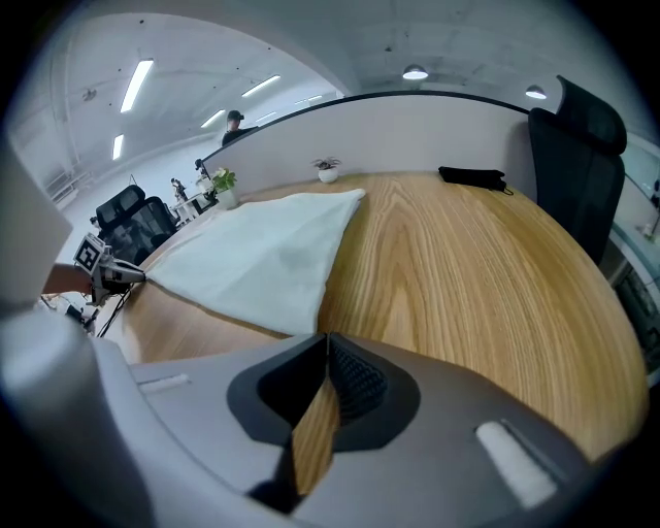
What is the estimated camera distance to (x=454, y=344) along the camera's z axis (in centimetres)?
8.2

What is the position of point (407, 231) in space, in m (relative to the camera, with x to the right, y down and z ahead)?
(0.103, -0.035, 0.191)

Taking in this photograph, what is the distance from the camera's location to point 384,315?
0.114 meters

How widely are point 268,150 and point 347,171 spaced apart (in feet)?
1.046

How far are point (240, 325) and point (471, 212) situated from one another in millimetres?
352

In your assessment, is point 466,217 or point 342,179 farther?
point 342,179

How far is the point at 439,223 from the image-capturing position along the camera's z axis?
0.628ft

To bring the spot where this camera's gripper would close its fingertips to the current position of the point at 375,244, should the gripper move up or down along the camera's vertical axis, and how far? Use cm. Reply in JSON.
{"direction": "up", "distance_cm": 6.9}

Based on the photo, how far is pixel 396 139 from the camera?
0.386 meters

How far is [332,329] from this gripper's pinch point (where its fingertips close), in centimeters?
1.3

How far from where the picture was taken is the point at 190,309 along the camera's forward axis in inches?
6.03

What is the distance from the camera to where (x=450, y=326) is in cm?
9.2

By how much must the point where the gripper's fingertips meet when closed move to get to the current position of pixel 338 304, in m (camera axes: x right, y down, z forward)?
(0.015, -0.013, 0.025)

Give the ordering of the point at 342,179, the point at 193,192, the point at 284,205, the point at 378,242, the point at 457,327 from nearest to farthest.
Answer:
the point at 457,327 → the point at 378,242 → the point at 284,205 → the point at 342,179 → the point at 193,192

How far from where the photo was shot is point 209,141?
3.798 m

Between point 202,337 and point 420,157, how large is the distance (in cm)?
63.5

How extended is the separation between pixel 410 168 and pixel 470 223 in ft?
1.161

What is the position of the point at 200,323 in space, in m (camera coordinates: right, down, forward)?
(-0.142, 0.072, 0.135)

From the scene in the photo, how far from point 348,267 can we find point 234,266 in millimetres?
148

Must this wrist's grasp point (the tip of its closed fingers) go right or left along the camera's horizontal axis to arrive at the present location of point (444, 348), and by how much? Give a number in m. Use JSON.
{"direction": "right", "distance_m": 0.085}

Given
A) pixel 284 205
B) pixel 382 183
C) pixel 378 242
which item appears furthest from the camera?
pixel 382 183

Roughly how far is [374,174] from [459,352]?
501 millimetres

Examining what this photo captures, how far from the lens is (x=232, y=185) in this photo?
48.3 centimetres

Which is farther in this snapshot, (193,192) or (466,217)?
(193,192)

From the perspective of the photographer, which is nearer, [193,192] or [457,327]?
[457,327]

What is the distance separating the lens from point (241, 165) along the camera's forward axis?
1.909ft

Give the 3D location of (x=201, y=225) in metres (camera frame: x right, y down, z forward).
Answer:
(-0.433, -0.112, 0.437)
